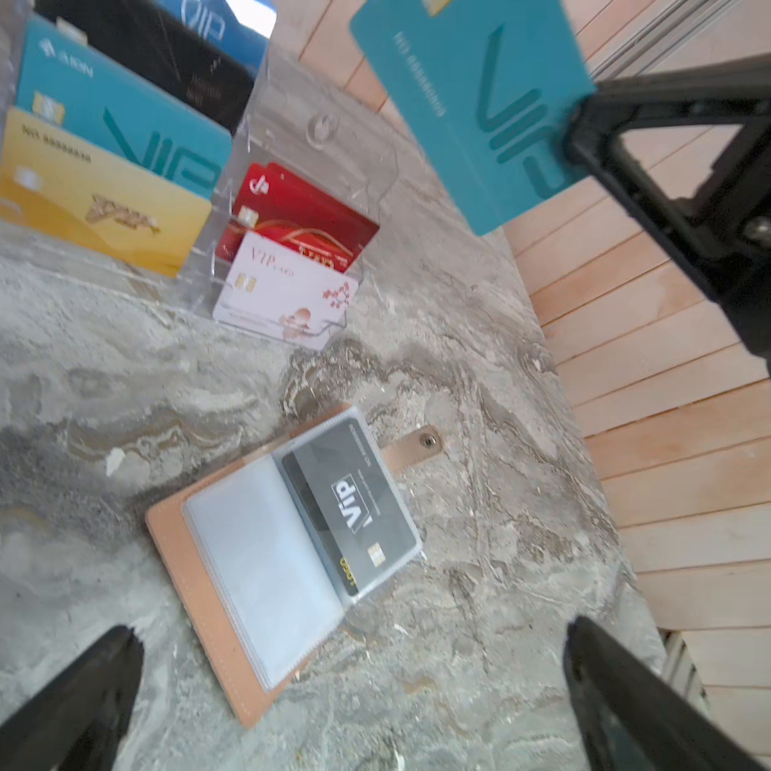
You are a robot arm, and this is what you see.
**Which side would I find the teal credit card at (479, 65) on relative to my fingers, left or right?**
Right

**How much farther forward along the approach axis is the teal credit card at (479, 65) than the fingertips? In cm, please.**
About 10.6 cm

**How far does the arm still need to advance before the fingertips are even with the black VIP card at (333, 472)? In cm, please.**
About 15.4 cm

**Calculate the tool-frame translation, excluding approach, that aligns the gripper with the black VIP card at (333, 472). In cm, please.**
Left by 0.7 cm, down by 6.8 cm

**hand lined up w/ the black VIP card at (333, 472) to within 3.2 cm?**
No

